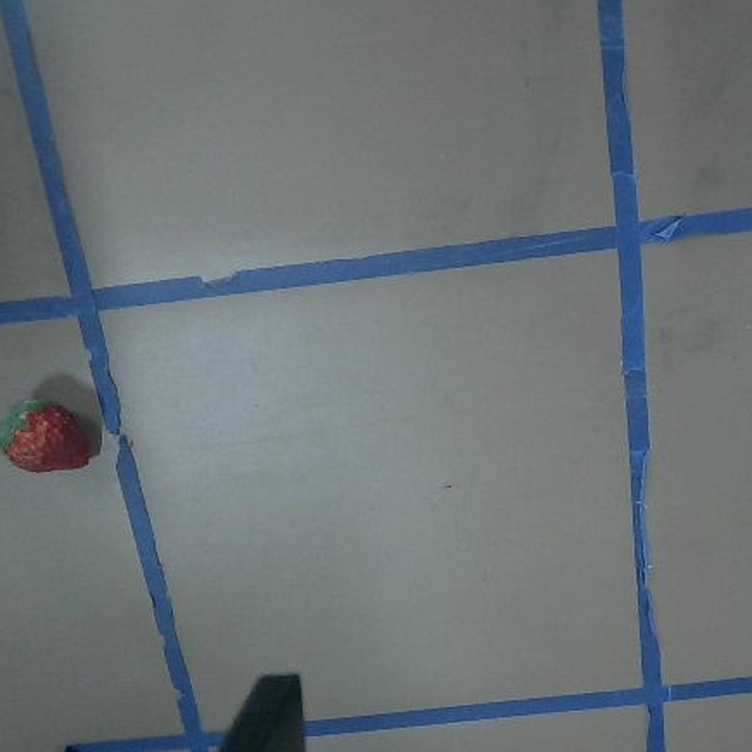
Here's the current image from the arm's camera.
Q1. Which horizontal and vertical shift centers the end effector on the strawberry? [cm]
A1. left 20.3 centimetres; up 2.2 centimetres

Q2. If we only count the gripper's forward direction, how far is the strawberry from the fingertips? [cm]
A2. 18.5 centimetres

